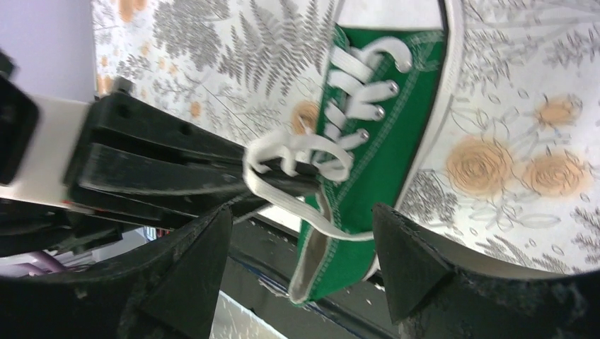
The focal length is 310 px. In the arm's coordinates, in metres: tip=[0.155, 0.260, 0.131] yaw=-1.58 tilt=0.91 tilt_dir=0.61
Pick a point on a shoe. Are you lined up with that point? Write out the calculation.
Shoe: at (390, 56)
Where the gripper would land if it went straight down: (375, 181)
Gap right in the picture: about 0.010 m
Gap up in the picture: about 0.083 m
Picture right, in the arm's axes = (cos(yaw), sin(yaw)) = (cos(-1.58), sin(-1.58)) = (-0.009, -1.000)
Picture up, in the arm's axes = (-sin(yaw), cos(yaw)) = (1.000, -0.009)
Move = gap right * picture right + gap up * picture up = 0.010 * (-0.009, -1.000) + 0.083 * (1.000, -0.009) = (0.083, -0.011) m
Target = tip + move = (0.155, 0.260) + (0.083, -0.011) = (0.238, 0.249) m
Length of the move = sqrt(0.083^2 + (-0.011)^2) = 0.084 m
Lined up (within 0.02 m)? 0.084 >= 0.02, so no
